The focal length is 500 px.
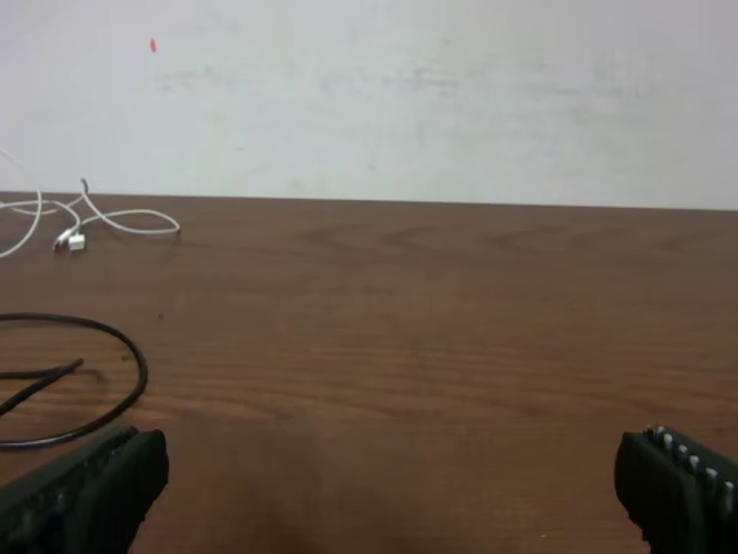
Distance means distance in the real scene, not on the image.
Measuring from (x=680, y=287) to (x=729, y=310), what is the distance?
0.05m

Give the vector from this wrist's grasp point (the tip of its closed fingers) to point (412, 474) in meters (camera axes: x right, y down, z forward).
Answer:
(0.021, 0.079, 0.188)

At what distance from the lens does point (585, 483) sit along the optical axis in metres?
0.28

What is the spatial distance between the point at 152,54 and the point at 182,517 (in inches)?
18.68

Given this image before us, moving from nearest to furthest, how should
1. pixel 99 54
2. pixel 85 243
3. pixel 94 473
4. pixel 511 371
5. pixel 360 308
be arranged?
pixel 94 473, pixel 511 371, pixel 360 308, pixel 85 243, pixel 99 54

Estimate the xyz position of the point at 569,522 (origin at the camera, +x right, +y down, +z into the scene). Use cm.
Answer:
(10.7, 13.1, 25.8)

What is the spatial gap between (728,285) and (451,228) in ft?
0.93

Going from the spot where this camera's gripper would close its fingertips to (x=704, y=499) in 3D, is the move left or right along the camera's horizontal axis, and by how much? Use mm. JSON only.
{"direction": "right", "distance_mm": 47}

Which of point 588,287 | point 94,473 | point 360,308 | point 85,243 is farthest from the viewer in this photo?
point 85,243

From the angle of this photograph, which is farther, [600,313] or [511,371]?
[600,313]

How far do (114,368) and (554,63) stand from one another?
520 millimetres

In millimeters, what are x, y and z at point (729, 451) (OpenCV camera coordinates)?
(226, 110, 298)

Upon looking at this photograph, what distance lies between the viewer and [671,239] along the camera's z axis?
55.1 cm

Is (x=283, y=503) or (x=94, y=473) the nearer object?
(x=94, y=473)

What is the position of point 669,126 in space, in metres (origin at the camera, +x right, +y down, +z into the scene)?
(0.360, -0.180, 0.575)

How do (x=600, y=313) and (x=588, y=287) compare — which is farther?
(x=588, y=287)

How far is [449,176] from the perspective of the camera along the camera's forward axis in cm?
60.3

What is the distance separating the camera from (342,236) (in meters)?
0.53

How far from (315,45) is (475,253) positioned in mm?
278

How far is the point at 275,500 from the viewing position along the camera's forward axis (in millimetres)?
268

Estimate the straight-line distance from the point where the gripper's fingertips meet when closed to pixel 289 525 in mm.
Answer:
191

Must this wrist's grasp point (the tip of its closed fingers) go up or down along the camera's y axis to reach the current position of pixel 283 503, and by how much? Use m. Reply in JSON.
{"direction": "down", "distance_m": 0.086}

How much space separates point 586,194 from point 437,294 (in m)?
0.30

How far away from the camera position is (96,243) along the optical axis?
50.6 centimetres

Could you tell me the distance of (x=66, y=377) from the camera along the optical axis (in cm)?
34.5

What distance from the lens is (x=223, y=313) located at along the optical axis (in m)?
0.41

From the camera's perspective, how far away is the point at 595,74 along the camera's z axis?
54.7cm
